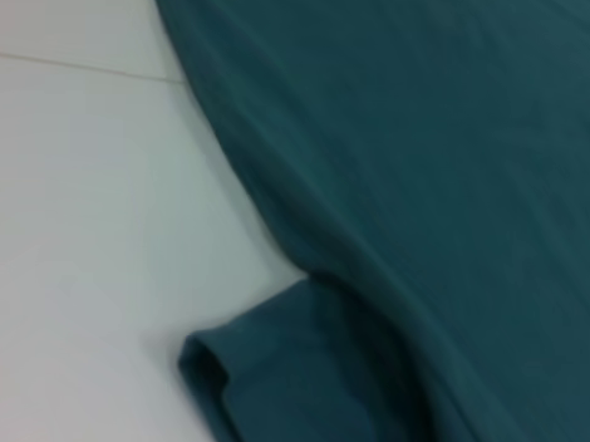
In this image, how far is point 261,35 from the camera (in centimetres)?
39.9

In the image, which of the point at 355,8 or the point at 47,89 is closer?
the point at 47,89

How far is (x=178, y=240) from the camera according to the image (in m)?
0.28

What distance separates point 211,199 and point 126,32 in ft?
0.36

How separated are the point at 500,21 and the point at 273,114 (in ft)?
0.87

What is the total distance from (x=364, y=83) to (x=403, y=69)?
4.0cm

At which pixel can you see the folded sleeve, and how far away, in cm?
(299, 403), 25.0 cm

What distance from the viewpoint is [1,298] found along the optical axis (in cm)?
23.3

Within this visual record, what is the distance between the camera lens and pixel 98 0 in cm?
37.0

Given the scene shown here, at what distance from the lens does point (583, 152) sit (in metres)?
0.45

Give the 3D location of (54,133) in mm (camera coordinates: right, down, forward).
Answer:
(-92, -34, 293)

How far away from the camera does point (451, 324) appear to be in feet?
0.98

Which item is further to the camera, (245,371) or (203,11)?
(203,11)

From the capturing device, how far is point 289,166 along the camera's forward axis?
1.074 ft

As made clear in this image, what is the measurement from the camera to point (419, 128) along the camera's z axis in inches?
15.64

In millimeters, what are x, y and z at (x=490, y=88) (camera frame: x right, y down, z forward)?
(117, -80, 464)

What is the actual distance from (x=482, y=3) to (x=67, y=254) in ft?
1.34

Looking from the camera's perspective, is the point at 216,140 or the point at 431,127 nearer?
the point at 216,140
